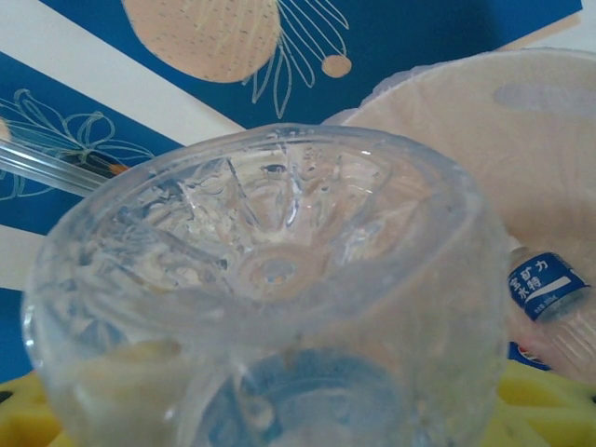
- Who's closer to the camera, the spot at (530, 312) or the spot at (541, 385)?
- The spot at (541, 385) is closer to the camera.
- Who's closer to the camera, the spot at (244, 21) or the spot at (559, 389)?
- The spot at (559, 389) is closer to the camera.
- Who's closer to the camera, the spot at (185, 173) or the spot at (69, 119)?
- The spot at (185, 173) is closer to the camera.
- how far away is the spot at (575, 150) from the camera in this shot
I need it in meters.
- Looks like 0.247 m.
